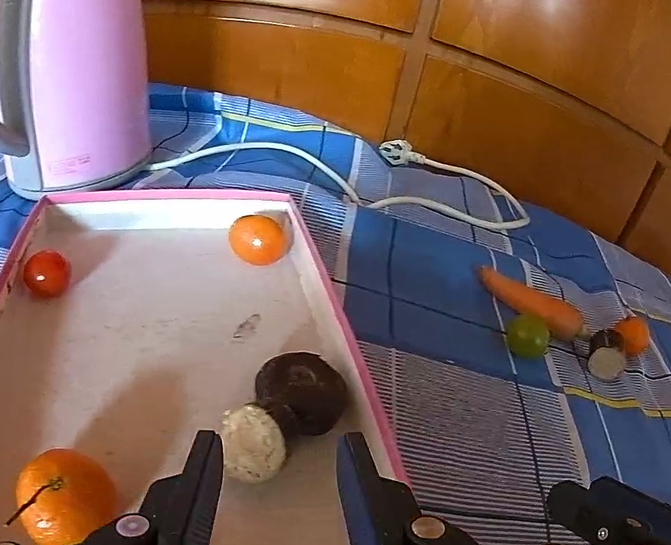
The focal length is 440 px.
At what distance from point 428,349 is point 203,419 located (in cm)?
15.2

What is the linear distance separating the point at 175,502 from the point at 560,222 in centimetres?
54.6

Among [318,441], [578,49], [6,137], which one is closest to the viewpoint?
[318,441]

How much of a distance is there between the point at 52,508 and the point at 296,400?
4.39 inches

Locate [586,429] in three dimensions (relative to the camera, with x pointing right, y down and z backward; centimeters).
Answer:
(18.1, 10.2, -25.7)

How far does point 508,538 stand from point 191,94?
0.509 metres

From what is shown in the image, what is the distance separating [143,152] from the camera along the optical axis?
1.191 feet

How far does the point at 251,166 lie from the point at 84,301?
220 mm

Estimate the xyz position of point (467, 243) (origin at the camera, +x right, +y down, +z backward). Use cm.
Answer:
(12.2, -2.9, -38.9)

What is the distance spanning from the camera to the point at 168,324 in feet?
0.761

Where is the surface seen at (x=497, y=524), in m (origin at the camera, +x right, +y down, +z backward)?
(0.086, 0.122, -0.183)

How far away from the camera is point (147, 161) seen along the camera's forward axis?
37.0 centimetres

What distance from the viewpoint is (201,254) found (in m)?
0.287

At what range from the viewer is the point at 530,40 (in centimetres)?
43.3

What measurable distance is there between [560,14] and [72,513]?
2.021ft

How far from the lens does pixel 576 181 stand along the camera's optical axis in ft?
1.738

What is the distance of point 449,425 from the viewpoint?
231 mm

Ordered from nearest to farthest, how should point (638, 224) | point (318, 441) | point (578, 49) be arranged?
1. point (318, 441)
2. point (578, 49)
3. point (638, 224)

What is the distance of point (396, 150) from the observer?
20.15 inches

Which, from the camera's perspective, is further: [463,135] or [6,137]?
[463,135]

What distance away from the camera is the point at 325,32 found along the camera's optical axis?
44.9 cm

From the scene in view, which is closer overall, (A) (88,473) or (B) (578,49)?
(A) (88,473)

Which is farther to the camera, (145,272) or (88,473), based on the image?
(145,272)
